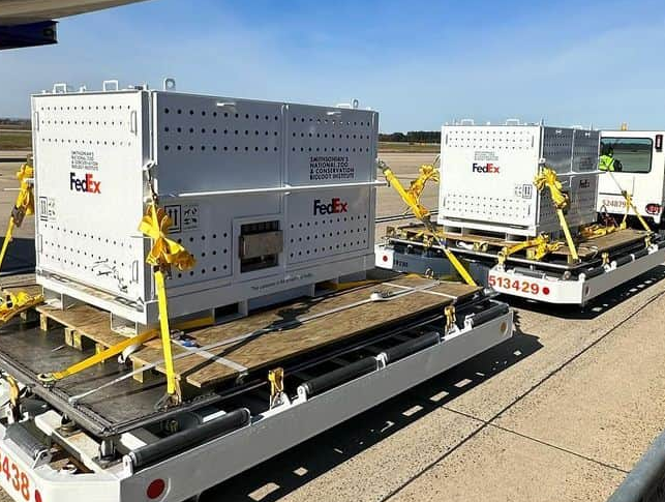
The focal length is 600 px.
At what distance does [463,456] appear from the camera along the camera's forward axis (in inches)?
176

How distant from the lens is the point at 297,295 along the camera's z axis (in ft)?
17.9

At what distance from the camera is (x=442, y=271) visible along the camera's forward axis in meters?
8.37

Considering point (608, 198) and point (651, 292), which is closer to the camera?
point (651, 292)

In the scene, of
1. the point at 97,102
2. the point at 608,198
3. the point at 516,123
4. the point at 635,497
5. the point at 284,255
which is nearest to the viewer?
the point at 635,497

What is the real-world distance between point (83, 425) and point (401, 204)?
55.4 feet

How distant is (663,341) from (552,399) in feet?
8.51

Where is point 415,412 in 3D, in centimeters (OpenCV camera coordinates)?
(73, 138, 522)

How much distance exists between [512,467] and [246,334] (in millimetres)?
2141

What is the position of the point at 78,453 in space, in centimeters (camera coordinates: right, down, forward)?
(-139, 110, 350)

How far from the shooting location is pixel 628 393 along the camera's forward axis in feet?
18.3

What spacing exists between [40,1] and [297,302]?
875 centimetres

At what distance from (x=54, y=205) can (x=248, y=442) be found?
2.62m

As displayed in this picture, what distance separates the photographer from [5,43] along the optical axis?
14.6 m

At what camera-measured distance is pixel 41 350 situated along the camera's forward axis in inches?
181

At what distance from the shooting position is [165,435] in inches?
143

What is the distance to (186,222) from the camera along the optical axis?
431 cm

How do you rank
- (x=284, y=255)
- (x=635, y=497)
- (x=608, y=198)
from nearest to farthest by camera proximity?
(x=635, y=497) < (x=284, y=255) < (x=608, y=198)

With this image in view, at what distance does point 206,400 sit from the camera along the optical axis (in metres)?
3.70

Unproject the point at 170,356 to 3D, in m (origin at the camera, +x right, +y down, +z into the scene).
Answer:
(-0.95, 0.62, 3.70)

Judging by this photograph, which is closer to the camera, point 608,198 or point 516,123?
point 516,123

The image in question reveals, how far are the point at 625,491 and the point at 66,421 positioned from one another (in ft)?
10.7

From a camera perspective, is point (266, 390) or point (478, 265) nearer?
point (266, 390)
